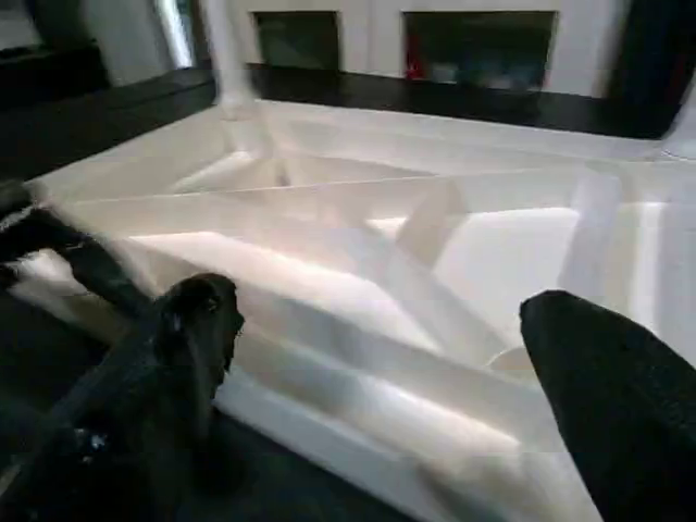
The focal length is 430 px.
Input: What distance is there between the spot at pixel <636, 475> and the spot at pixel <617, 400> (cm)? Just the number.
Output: 1.1
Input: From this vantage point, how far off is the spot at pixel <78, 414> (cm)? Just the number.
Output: 5.8
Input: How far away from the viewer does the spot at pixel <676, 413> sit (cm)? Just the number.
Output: 5.9
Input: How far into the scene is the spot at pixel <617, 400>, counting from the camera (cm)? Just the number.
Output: 6.6
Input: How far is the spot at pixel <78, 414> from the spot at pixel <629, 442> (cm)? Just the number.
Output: 7.9
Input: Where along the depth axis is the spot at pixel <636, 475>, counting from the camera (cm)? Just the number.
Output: 6.3
